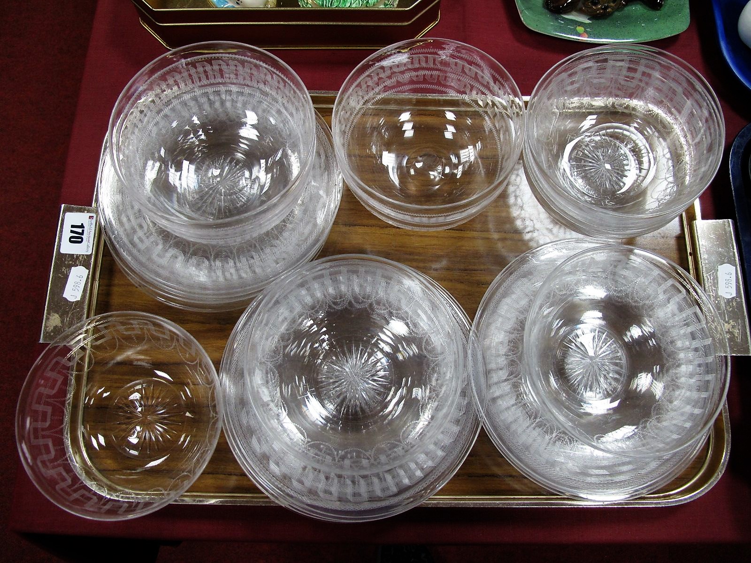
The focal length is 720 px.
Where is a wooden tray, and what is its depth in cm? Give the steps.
Pixel: (467, 281)
Edges: (93, 295), (724, 412)
Apparent size = √((724 - 93)² + (412 - 295)²) = 642 px
True size ≈ 38.4 cm
Distance from the camera = focal length · true size / apparent size = 720 · 38.4 / 642 = 43.1 cm
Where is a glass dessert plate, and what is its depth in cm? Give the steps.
Pixel: (351, 390)
Edges: (333, 520), (366, 257)
Apparent size = √((366 - 333)² + (520 - 257)²) = 265 px
True size ≈ 15.3 cm
Distance from the camera = focal length · true size / apparent size = 720 · 15.3 / 265 = 41.6 cm
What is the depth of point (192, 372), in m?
0.421
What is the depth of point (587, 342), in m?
0.427
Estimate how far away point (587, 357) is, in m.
0.425
